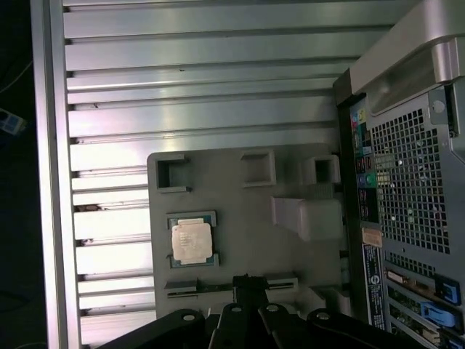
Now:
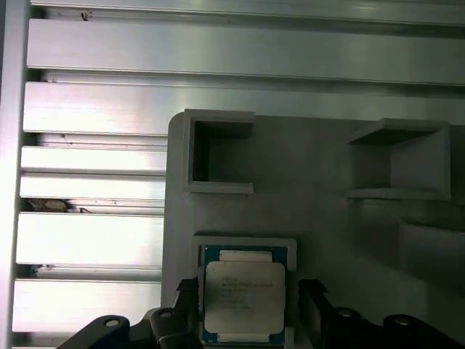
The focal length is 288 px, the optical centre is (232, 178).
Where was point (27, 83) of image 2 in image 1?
[70, 146]
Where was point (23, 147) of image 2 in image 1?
[72, 179]
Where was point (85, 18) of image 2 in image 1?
[96, 106]
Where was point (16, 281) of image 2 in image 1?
[76, 248]
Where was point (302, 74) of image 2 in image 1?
[214, 125]
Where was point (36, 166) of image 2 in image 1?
[80, 188]
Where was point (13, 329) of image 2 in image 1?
[78, 273]
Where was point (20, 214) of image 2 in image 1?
[74, 214]
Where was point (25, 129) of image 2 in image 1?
[72, 170]
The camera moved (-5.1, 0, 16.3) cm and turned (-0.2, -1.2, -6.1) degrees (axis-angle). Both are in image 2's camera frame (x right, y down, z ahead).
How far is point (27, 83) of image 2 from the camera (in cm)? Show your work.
In image 1: (70, 146)
Lens distortion: small
With the camera's turn undone = (70, 146) rotated by (0.2, 1.2, 6.1) degrees = (82, 129)
Shift in x = 82 - 27 = 55 px
Pixels from centre = 82 - 232 = -150 px
Depth = (focal length * move right - pixels from centre * move ahead) / shift = (288 * (-5.1) - (-150) * 16.3) / 55 = (-1468.8 - (-2445)) / 55 = 976.2 / 55 = 17.7 cm
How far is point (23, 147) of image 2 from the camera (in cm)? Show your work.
In image 1: (72, 179)
Lens distortion: small
With the camera's turn undone = (72, 179) rotated by (0.2, 1.2, 6.1) degrees = (81, 161)
Shift in x = 81 - 23 = 58 px
Pixels from centre = 81 - 232 = -151 px
Depth = (focal length * move right - pixels from centre * move ahead) / shift = (288 * (-5.1) - (-151) * 16.3) / 58 = (-1468.8 - (-2461.3)) / 58 = 992.5 / 58 = 17.1 cm
